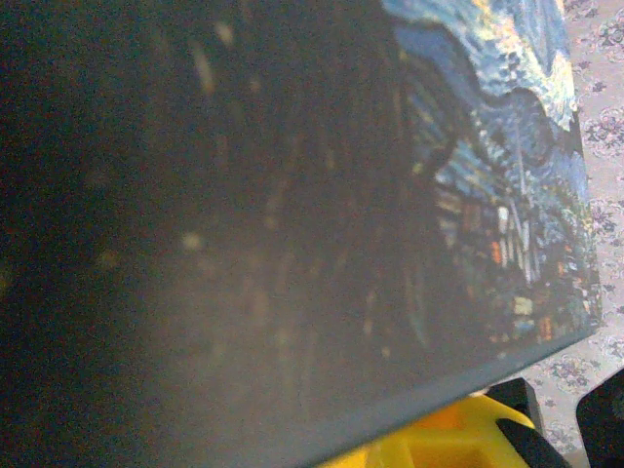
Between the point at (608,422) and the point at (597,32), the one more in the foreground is the point at (608,422).
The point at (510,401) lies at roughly 162 mm from the camera.
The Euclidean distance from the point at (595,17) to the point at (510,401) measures 539 mm.
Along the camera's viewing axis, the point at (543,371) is 589 mm out.
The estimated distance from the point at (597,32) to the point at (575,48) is 25 mm.
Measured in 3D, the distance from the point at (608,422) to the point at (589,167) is 491 mm.
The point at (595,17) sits 477 mm from the camera.
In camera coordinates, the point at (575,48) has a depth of 495 mm.
